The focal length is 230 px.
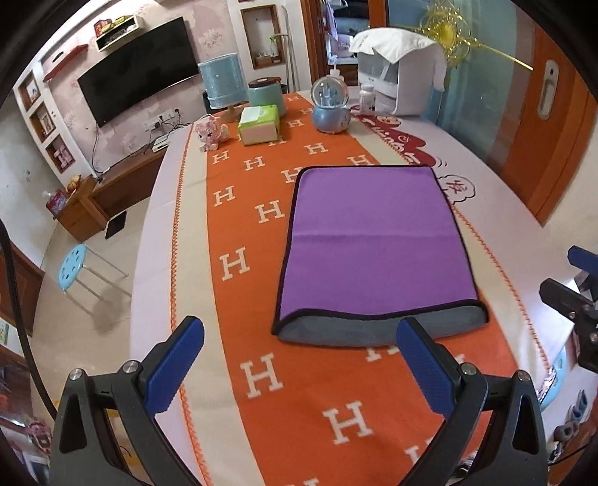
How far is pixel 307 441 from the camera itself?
0.20 metres

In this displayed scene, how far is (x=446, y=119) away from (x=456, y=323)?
2.716ft

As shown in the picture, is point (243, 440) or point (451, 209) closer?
point (243, 440)

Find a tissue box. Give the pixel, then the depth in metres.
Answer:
(259,124), 0.509 metres

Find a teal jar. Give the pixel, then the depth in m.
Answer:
[266, 95], 0.560 m

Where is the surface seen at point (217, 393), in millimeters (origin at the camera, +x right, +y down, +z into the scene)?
(-101, 177, 238)

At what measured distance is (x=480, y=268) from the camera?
0.932ft

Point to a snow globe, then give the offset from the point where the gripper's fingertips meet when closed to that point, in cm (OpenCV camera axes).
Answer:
(331, 108), offset (8.4, -39.7, 36.1)

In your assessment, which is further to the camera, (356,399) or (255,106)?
(255,106)

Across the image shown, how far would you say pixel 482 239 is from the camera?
31.3cm

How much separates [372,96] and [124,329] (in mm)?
1719

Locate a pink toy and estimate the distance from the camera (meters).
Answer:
(210,135), 0.548 meters

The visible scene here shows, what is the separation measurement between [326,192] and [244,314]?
0.823 feet

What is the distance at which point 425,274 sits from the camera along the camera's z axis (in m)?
0.29

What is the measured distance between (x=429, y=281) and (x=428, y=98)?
64.2cm

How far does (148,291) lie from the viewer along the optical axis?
33.8cm

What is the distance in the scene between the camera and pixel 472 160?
1.478 ft

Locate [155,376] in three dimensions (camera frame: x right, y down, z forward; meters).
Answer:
(-0.052, 0.045, 0.063)

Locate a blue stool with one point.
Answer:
(73, 266)

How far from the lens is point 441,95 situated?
0.50 metres

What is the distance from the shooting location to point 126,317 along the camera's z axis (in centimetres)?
114.0

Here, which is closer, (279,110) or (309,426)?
(309,426)

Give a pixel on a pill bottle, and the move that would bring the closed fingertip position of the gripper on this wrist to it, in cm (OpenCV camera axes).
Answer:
(367, 98), offset (21.2, -50.4, 42.9)
